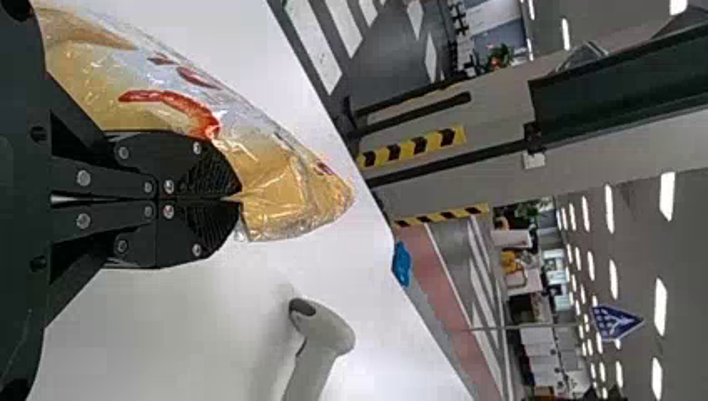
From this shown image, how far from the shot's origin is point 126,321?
0.918 feet

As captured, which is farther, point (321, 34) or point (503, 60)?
point (503, 60)

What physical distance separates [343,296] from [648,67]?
1.47 meters

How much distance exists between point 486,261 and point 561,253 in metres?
3.94

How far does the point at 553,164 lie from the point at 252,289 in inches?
95.23

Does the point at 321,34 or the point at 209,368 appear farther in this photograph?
the point at 321,34

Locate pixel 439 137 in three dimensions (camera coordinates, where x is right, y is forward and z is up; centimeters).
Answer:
(56.7, 239.5, 40.4)

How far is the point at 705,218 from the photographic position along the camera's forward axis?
3.90 metres

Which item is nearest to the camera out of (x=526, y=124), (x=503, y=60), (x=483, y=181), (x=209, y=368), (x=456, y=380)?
(x=209, y=368)

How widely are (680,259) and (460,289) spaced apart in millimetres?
2773

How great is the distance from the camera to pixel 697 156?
2099 mm

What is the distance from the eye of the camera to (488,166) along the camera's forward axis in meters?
2.47

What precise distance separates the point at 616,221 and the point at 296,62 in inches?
313.28

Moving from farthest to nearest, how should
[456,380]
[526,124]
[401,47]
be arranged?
[401,47] > [526,124] > [456,380]

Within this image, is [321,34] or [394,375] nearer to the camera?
[394,375]

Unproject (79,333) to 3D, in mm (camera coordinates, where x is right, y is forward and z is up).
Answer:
(-192, 250, -94)

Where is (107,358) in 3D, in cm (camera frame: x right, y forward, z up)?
(-18.1, 26.3, -11.7)

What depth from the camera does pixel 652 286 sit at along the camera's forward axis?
18.396 ft

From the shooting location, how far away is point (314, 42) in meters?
2.49

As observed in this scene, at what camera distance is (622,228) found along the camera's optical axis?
21.421 feet

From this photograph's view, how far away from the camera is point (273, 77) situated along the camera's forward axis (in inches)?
21.20

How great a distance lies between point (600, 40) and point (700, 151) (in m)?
0.99

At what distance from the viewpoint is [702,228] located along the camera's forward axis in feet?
13.14
